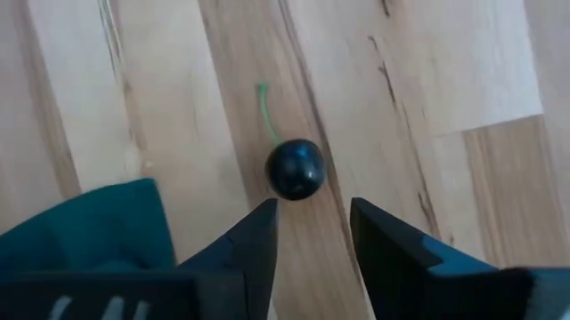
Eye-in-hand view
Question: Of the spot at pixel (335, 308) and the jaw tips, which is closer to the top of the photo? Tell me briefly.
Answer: The jaw tips are nearer the top of the photo than the spot at pixel (335, 308).

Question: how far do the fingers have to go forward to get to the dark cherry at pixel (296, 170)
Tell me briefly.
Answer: 1.2 cm or so.

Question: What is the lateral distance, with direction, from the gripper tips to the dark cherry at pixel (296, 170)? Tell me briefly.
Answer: About 0.8 cm to the left.

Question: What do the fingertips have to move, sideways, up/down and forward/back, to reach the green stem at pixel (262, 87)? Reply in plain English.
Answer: Estimate: 2.3 cm to the left, 4.1 cm up and 4.2 cm forward.

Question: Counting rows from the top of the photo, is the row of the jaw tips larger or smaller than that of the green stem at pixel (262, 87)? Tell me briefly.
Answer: The row number is larger for the jaw tips.

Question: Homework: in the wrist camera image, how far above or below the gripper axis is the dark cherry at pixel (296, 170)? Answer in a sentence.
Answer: Go 1.2 cm up.

